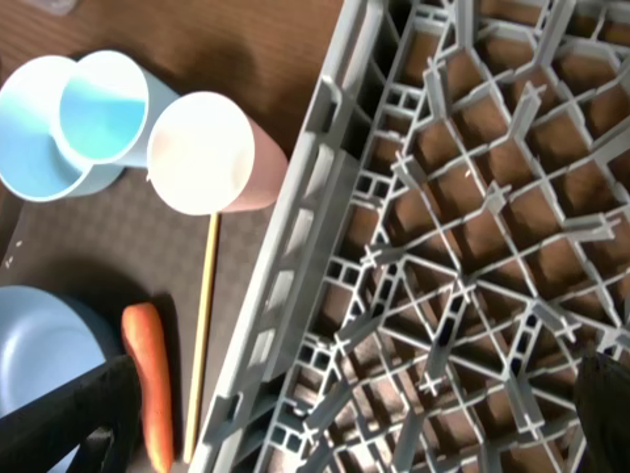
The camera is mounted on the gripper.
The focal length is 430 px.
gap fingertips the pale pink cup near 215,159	10.3 inches
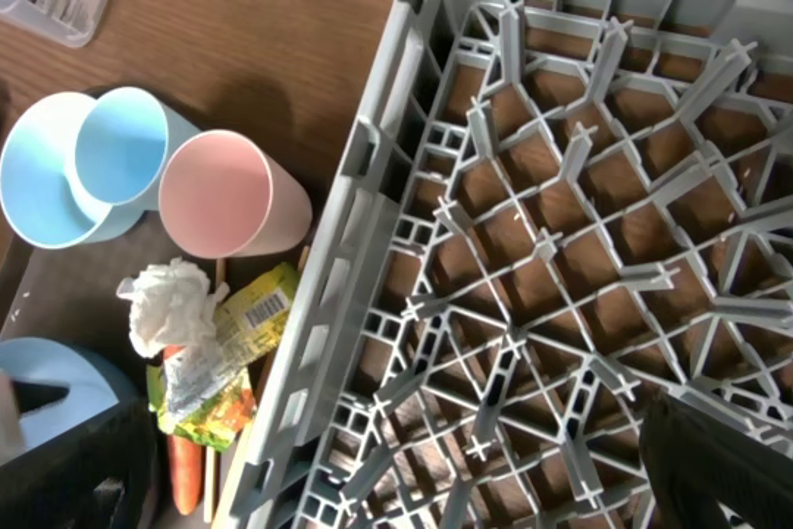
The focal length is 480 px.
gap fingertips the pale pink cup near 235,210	10.3 inches
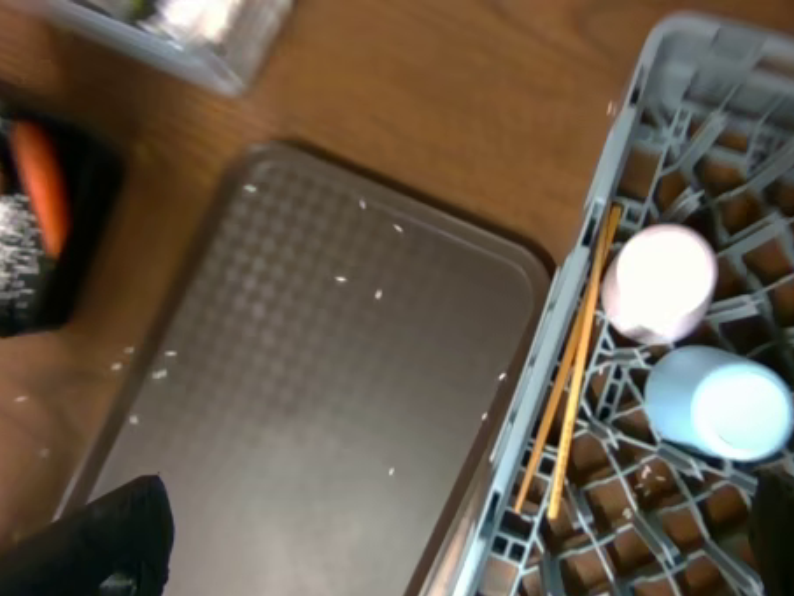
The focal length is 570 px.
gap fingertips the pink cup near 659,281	11.0 inches
